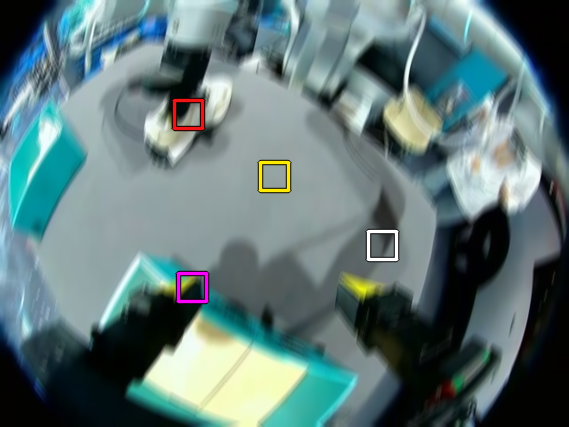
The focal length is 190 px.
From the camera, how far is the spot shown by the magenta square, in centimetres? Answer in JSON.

{"value_cm": 9.5}

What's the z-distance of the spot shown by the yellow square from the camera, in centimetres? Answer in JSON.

{"value_cm": 41.4}

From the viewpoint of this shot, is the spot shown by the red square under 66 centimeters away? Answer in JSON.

{"value": true}

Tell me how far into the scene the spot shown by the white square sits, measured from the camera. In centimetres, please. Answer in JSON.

{"value_cm": 43.5}

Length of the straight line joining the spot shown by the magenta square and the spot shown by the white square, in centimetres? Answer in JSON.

{"value_cm": 47.0}

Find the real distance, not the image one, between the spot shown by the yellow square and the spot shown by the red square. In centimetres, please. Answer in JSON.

{"value_cm": 23.1}

